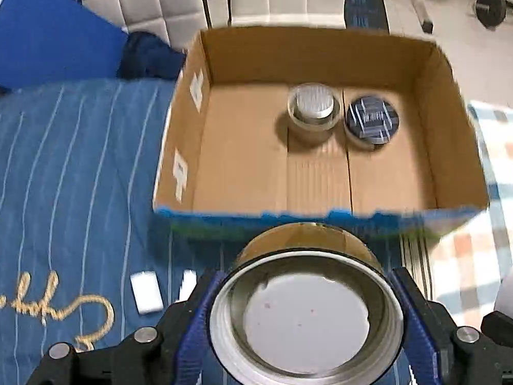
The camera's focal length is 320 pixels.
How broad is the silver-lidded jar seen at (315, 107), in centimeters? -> approximately 6.7 centimeters
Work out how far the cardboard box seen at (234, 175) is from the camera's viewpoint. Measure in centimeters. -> approximately 39.1 centimeters
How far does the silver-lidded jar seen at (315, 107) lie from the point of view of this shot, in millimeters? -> approximately 376 millimeters
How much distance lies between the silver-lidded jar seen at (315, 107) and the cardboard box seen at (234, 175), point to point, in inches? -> approximately 5.1 inches
